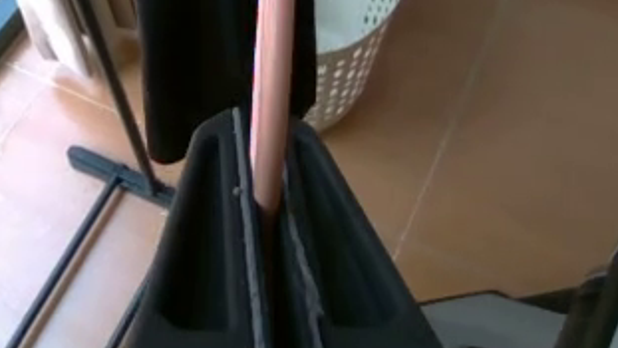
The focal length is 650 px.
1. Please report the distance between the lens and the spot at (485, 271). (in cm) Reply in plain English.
The distance from the camera to the spot at (485, 271) is 124 centimetres.
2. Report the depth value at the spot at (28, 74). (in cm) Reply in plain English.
Measured from the camera, the spot at (28, 74) is 144 centimetres away.
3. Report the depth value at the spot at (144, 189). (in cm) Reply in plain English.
Along the camera's viewing axis, the spot at (144, 189) is 129 centimetres out.
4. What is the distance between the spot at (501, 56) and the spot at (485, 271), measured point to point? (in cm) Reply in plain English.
The Euclidean distance from the spot at (501, 56) to the spot at (485, 271) measures 50 centimetres.
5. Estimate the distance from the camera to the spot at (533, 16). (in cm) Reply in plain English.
The depth of the spot at (533, 16) is 152 centimetres.
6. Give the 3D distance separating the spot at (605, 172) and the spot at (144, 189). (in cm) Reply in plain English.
The vector from the spot at (605, 172) to the spot at (144, 189) has a length of 91 centimetres.
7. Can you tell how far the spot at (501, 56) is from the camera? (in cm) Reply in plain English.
From the lens, the spot at (501, 56) is about 147 centimetres away.
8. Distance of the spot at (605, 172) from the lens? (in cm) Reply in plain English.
The image puts the spot at (605, 172) at a depth of 134 centimetres.
